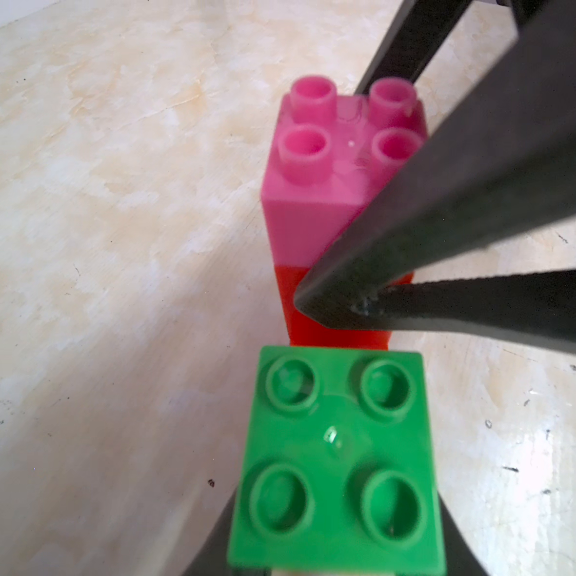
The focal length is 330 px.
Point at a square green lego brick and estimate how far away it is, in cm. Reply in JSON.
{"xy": [338, 492], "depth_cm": 5.3}
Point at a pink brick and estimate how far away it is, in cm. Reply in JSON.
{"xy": [345, 141], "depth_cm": 6.3}
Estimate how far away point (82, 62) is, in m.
0.308
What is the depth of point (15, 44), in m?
0.324
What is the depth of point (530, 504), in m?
0.132
